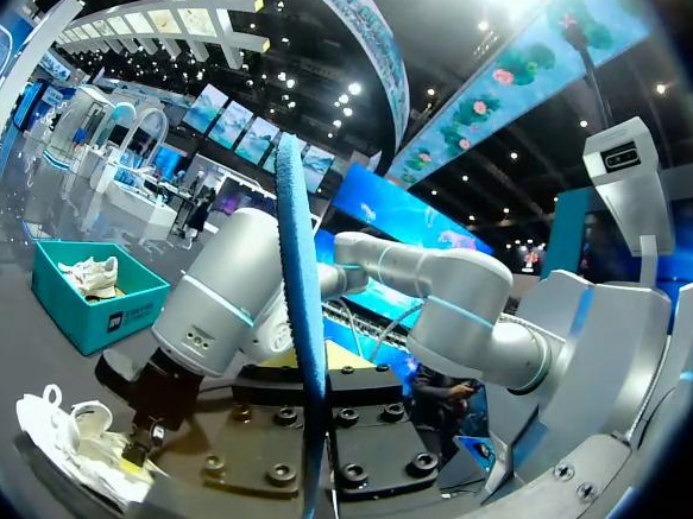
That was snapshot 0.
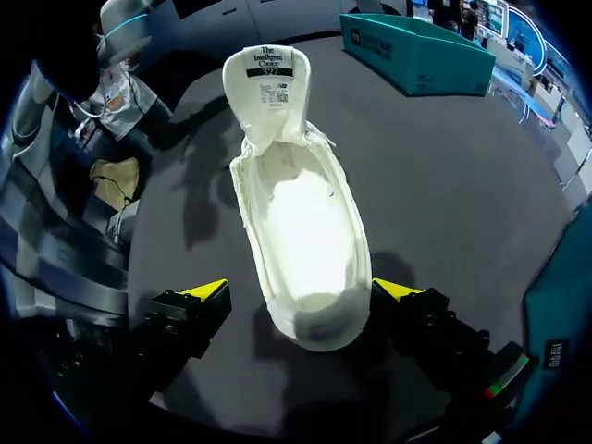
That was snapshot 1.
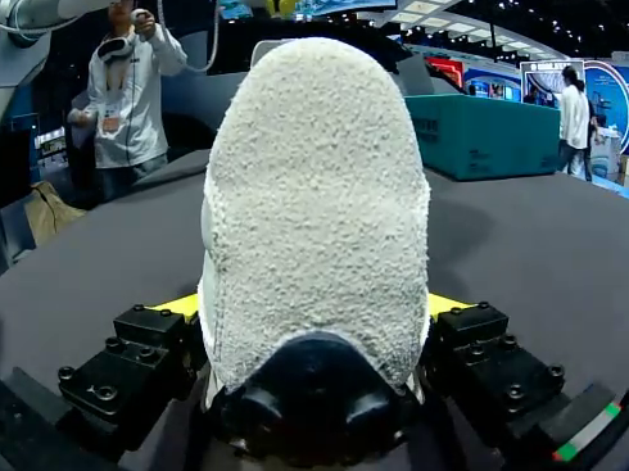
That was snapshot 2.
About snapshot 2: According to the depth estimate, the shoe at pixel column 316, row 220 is 6 cm from the camera.
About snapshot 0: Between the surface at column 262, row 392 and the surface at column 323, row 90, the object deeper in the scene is the surface at column 323, row 90.
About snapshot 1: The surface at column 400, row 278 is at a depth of 18 cm.
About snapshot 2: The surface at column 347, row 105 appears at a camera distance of 6 cm.
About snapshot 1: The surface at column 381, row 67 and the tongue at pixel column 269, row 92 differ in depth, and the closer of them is the tongue at pixel column 269, row 92.
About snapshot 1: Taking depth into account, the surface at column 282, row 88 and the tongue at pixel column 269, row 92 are 1 cm apart.
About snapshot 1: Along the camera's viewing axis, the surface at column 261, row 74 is 12 cm out.
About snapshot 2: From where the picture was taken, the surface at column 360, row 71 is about 6 cm away.
